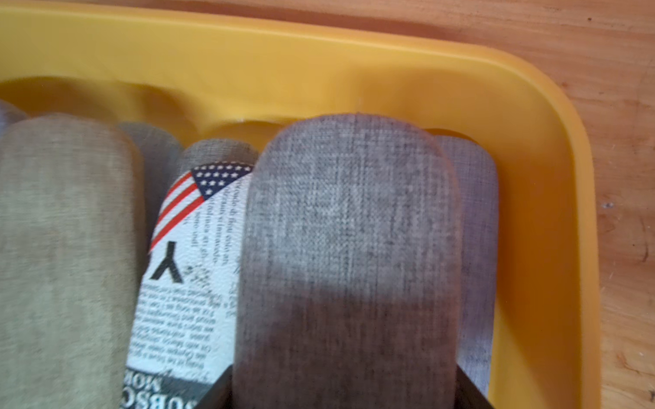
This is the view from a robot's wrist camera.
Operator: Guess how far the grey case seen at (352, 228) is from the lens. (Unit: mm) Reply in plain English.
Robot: 75mm from the camera.
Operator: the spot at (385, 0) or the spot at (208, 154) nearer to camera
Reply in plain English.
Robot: The spot at (208, 154), it seems.
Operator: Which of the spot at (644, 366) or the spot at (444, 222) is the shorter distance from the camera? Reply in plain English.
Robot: It looks like the spot at (444, 222) is nearer.
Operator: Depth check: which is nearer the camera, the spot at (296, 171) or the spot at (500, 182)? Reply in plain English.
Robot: The spot at (296, 171) is closer.
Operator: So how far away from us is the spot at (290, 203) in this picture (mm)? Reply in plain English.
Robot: Somewhere near 79mm.
